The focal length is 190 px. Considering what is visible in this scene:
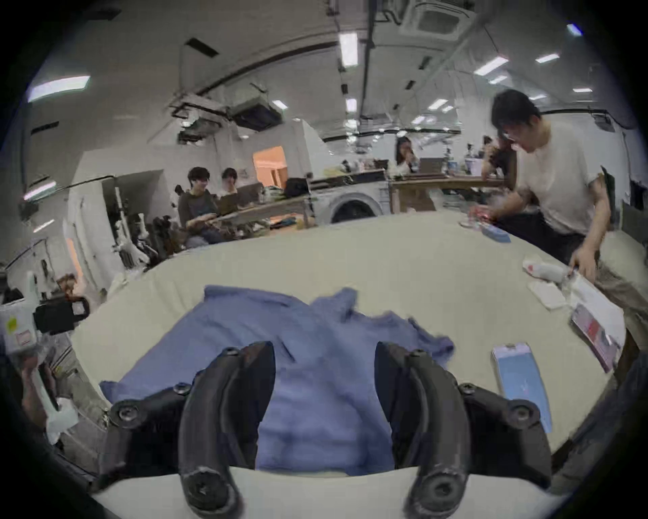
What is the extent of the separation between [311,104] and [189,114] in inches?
183.92

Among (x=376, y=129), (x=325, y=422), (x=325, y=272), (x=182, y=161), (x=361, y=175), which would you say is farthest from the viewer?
(x=376, y=129)

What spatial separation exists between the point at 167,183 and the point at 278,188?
441.9 centimetres

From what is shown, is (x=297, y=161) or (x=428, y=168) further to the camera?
(x=297, y=161)

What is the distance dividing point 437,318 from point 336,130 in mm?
8492

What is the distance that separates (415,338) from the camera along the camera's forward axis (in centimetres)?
23.1

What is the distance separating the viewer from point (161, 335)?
34.4cm

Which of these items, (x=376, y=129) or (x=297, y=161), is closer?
(x=297, y=161)

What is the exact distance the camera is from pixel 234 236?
1.832 m

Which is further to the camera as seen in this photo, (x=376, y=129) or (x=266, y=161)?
(x=376, y=129)

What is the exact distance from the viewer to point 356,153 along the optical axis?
7190 mm

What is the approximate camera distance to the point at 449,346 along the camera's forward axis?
0.677ft

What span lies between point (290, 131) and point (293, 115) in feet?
5.876

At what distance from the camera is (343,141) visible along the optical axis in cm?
701.8

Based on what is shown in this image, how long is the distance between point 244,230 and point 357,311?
1.865 meters

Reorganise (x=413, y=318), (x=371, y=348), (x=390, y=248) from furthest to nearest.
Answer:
(x=390, y=248) → (x=413, y=318) → (x=371, y=348)

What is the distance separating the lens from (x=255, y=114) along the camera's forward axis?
13.736 ft

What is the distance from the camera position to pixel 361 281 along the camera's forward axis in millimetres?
449

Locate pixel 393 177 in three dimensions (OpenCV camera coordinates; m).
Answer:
(0.544, -0.643, 1.349)

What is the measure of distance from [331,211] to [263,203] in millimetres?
611

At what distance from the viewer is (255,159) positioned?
18.910 feet

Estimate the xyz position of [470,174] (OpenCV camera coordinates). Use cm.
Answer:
(134.2, -77.4, 130.3)

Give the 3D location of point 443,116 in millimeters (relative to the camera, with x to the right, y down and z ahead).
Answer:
(4872, -5810, 5330)
